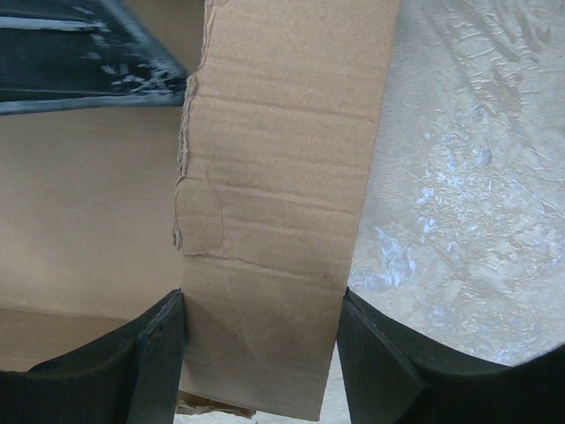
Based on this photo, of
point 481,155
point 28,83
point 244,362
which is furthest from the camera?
point 481,155

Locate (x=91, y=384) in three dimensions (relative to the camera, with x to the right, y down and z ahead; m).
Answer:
(-0.031, 0.028, 0.059)

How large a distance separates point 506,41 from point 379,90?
0.10m

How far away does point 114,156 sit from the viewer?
0.18 metres

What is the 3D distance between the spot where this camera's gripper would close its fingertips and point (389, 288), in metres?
0.08

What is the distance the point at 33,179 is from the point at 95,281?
60 millimetres

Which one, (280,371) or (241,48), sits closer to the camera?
(241,48)

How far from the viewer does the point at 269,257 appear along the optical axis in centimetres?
12.8

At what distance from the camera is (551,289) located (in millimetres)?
194

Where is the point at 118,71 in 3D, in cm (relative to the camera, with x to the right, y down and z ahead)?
(-5.1, -4.3, 11.7)

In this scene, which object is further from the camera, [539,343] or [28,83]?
[539,343]

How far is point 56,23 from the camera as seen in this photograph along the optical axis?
10.3 centimetres

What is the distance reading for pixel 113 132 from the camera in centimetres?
18.1

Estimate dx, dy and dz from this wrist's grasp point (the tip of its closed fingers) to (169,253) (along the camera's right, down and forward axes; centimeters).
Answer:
(-5.0, -0.7, 4.5)

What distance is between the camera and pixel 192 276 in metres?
0.13

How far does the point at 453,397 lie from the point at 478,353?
0.17 meters

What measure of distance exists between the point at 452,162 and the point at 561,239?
67 mm

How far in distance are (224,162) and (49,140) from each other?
11.5cm

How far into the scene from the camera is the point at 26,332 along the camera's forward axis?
0.18m

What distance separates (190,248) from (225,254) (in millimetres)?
12

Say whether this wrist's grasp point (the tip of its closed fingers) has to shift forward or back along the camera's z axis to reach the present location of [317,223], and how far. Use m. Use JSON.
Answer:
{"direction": "back", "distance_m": 0.021}

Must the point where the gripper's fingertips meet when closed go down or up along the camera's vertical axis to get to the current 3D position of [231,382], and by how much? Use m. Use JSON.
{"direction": "down", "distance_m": 0.034}

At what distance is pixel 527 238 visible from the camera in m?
0.19

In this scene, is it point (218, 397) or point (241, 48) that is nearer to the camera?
point (241, 48)

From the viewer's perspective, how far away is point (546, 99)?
0.581 ft

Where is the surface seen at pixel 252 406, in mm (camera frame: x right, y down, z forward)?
(-11, 72, 140)

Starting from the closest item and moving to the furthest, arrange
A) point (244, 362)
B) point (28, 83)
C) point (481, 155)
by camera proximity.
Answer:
1. point (28, 83)
2. point (244, 362)
3. point (481, 155)
